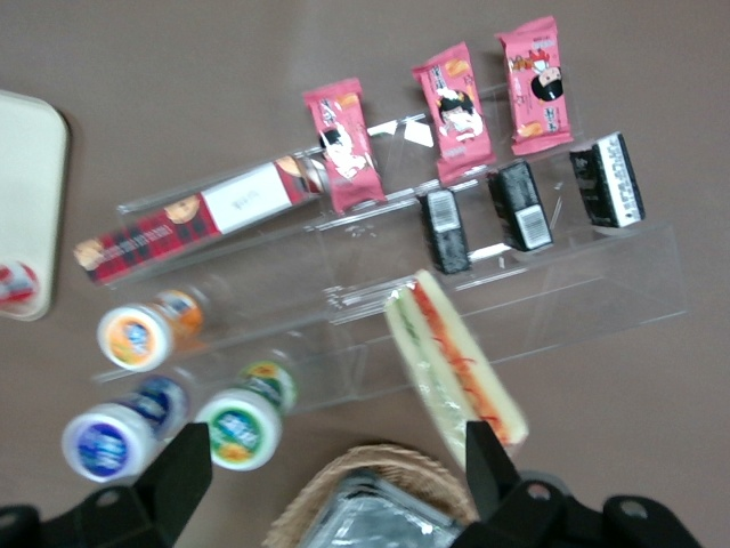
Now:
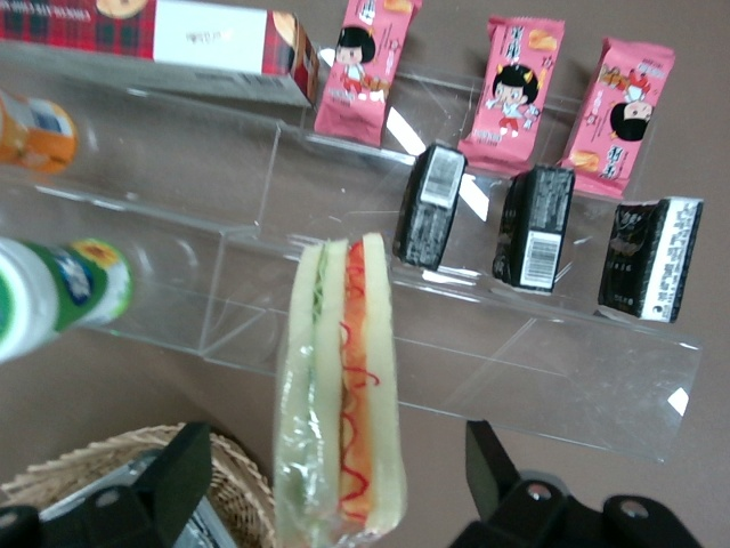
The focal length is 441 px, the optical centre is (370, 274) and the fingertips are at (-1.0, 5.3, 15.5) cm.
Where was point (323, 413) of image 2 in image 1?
[453, 394]
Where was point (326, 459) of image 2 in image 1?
[469, 418]
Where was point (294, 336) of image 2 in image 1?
[410, 359]
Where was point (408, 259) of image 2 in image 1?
[449, 271]
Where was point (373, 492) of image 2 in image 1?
[503, 422]
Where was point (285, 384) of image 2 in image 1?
[421, 388]
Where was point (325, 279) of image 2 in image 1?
[408, 315]
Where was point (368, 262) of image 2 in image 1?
[428, 291]
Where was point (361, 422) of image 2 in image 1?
[477, 388]
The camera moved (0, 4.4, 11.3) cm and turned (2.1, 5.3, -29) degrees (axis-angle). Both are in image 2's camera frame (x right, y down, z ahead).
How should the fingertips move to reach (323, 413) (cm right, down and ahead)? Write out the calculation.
Same point in image 1: (453, 394)
Lens distortion: small
With the camera's turn undone = (453, 394) rotated by (-2.1, -5.3, 29) degrees = (341, 425)
Parallax in x = 341 - 323 = 18 px
Pixels from centre = 341 - 370 = -29 px
Depth = (focal length * move right - pixels from centre * move ahead) / parallax = (441 * 0 - (-29) * 11.3) / 18 = (0 - (-327.7)) / 18 = 327.7 / 18 = 18.2 cm
Right of the camera = (x - centre x) * depth / focal length = (323 - 370) * 18.2 / 441 = -1.9 cm
Down from the camera = (y - centre y) * depth / focal length = (413 - 274) * 18.2 / 441 = 5.7 cm
Offset = (right, down, depth) - fingertips = (-1.9, 5.7, 18.2) - (-1.0, 5.3, 15.5) = (-0.9, 0.4, 2.7) cm
Is that point where the fingertips would close? no
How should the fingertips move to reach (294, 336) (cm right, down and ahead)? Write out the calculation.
Same point in image 1: (410, 359)
Lens distortion: small
With the camera's turn undone = (410, 359) rotated by (-2.1, -5.3, 29) degrees = (320, 374)
Parallax in y = 374 - 336 = 38 px
Pixels from centre = 374 - 274 = 100 px
Depth = (focal length * move down - pixels from centre * move ahead) / parallax = (441 * 4.4 - 100 * 11.3) / 38 = (1940.4 - 1130) / 38 = 810.4 / 38 = 21.3 cm
Right of the camera = (x - centre x) * depth / focal length = (294 - 370) * 21.3 / 441 = -3.7 cm
Down from the camera = (y - centre y) * depth / focal length = (336 - 274) * 21.3 / 441 = 3.0 cm
Offset = (right, down, depth) - fingertips = (-3.7, 3.0, 21.3) - (-1.0, 5.3, 15.5) = (-2.7, -2.3, 5.8) cm
Is that point where the fingertips would close? no
